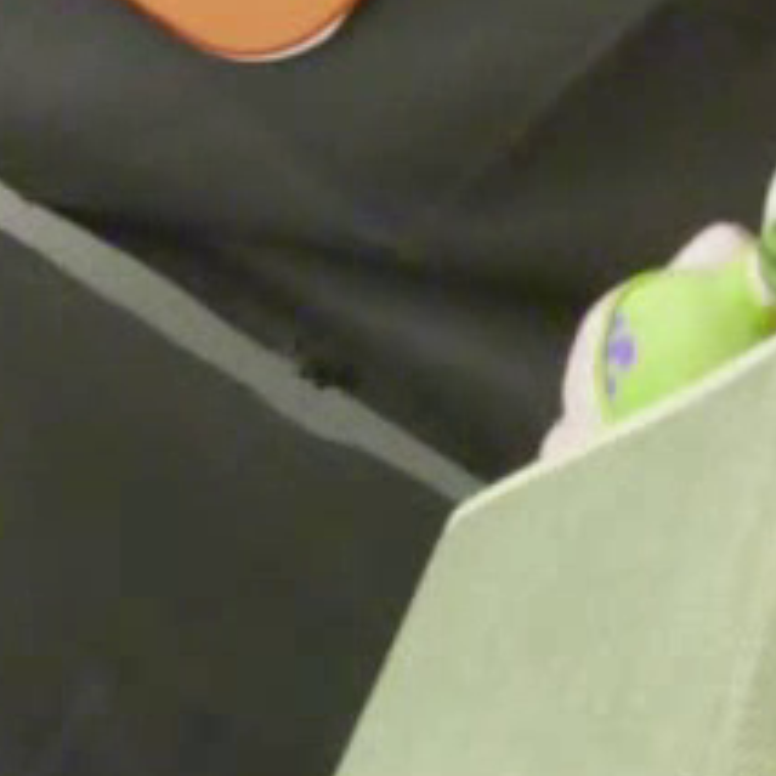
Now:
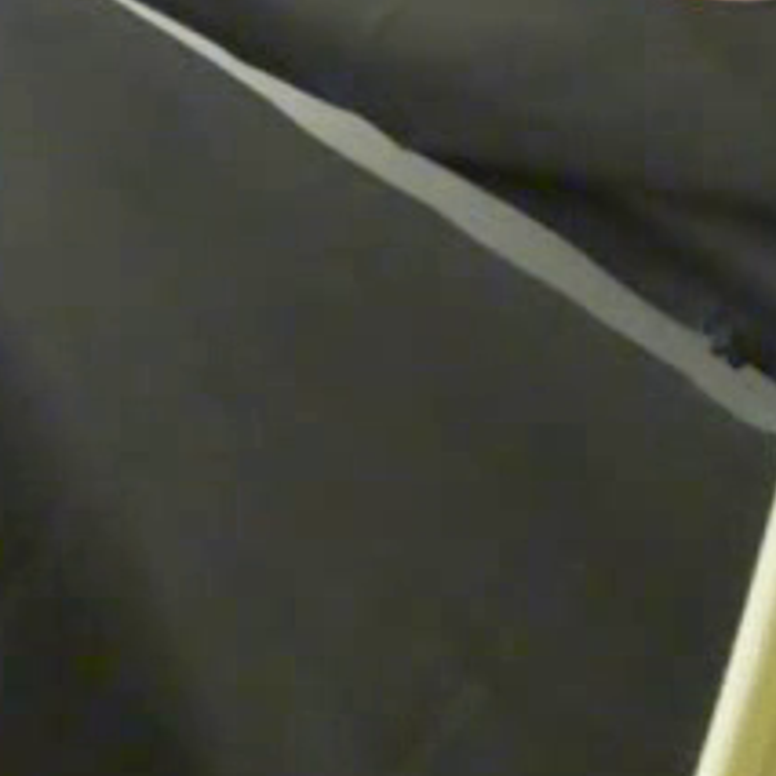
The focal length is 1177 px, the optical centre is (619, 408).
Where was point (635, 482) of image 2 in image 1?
[232, 495]
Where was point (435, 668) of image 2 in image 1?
[51, 646]
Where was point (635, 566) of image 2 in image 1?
[219, 556]
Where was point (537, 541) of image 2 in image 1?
[132, 535]
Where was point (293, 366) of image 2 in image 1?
out of view
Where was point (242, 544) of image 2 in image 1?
out of view
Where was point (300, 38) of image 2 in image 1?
out of view
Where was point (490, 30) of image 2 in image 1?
[78, 96]
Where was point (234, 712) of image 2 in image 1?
out of view
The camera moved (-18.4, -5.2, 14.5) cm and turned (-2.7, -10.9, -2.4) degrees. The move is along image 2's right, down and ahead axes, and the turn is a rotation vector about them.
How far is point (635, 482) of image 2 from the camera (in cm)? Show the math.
Match in image 1: (232, 495)
Lens distortion: too large to triangulate
Depth ≈ 95.5 cm
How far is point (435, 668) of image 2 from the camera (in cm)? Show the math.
Match in image 1: (51, 646)
Lens distortion: too large to triangulate
Depth ≈ 88.4 cm
